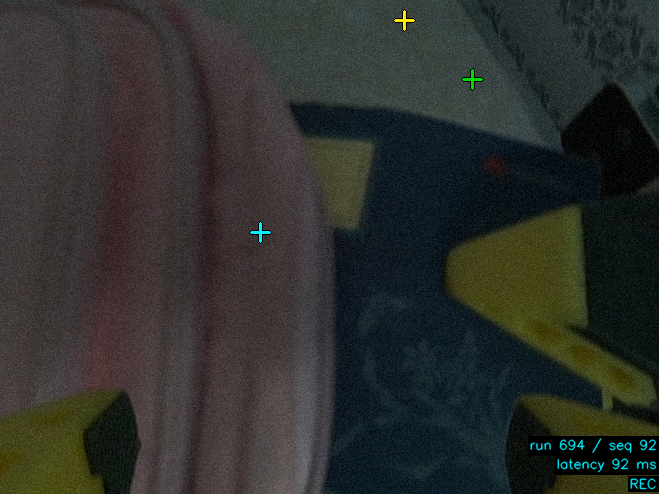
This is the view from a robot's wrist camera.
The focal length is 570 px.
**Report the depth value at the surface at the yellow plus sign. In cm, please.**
59.4 centimetres

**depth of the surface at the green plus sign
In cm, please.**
60.6 centimetres

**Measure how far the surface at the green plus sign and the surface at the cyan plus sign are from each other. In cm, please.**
51.1 centimetres

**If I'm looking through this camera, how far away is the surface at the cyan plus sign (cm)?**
16.1 centimetres

